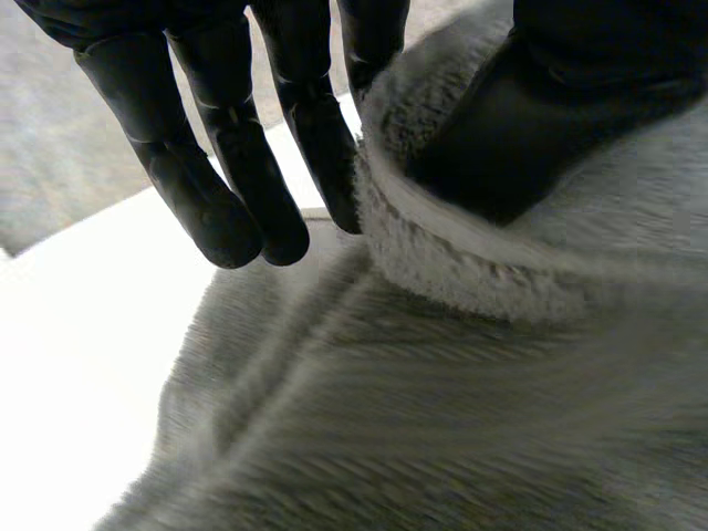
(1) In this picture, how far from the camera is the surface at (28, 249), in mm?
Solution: 626 mm
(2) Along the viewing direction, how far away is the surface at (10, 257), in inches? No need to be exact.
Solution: 24 in
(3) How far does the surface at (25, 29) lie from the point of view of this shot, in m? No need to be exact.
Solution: 0.54 m
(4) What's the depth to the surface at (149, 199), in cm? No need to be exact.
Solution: 59 cm
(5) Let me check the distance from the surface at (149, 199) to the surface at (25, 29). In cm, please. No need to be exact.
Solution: 25 cm
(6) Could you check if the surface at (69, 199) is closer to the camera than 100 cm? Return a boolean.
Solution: True
